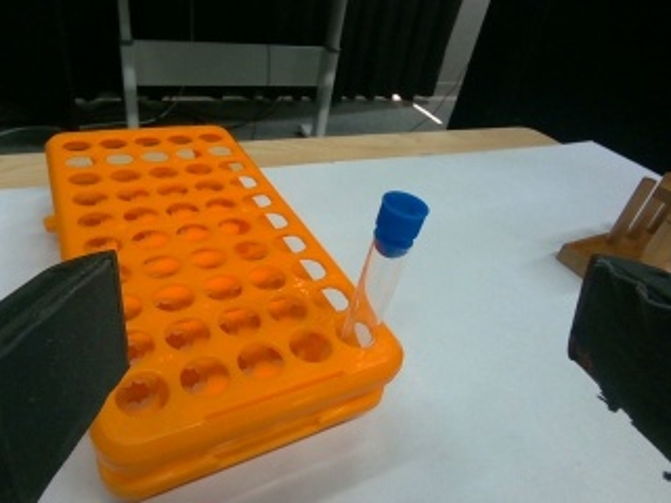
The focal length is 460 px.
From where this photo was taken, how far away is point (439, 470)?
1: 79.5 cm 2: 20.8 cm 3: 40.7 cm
2: 20.8 cm
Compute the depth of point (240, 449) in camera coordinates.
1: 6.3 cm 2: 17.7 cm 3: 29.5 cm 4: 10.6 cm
2: 17.7 cm
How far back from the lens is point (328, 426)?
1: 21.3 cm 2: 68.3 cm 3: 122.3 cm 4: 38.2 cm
1: 21.3 cm
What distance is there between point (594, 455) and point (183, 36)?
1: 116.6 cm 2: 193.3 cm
2: 193.3 cm
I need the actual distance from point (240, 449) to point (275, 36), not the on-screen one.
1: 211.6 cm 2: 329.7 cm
1: 211.6 cm
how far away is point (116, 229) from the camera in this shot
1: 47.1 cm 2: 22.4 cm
2: 22.4 cm
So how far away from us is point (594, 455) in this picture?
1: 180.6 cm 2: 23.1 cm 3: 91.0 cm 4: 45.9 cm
2: 23.1 cm
